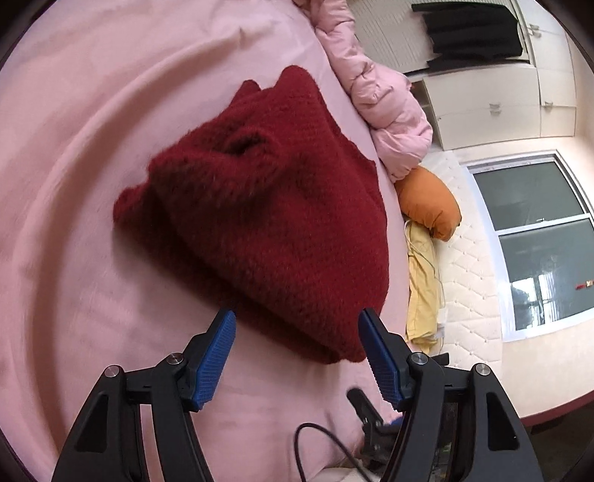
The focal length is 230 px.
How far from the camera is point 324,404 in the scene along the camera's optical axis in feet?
0.740

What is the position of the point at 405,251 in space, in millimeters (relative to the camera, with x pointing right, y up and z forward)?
(442, -38, 871)

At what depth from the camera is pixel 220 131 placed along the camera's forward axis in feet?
0.411

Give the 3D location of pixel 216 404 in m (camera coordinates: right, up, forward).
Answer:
(-0.055, -0.110, 0.122)

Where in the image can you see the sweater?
(266, 207)

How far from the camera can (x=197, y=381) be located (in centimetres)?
6.3

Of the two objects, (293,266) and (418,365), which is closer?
(418,365)

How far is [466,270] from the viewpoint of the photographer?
3.323 ft

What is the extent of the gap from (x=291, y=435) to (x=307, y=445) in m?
0.040

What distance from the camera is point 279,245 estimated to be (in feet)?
0.457

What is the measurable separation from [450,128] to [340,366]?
1824mm

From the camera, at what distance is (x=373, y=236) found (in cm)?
22.8

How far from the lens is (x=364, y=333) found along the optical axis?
102 millimetres

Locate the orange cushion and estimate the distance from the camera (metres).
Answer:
[429,201], 0.854 metres

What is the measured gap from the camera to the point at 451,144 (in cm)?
143.1

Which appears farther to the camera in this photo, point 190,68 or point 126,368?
point 190,68

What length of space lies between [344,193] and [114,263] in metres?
0.176

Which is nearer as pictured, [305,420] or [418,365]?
[418,365]

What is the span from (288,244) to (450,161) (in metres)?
1.858
